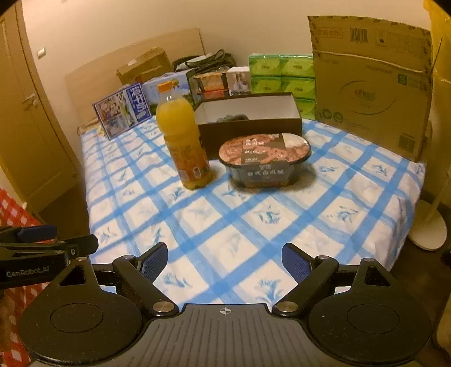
So the gripper opens to 0.047 meters. Is the orange juice bottle narrow enough for it? no
The orange juice bottle is the goal: which vertical direction on screen gets the cardboard box at pixel (152, 64) there? down
If someone dragged the cardboard box at pixel (152, 64) to the orange juice bottle, would that drag bring the object closer to the camera or farther from it? closer
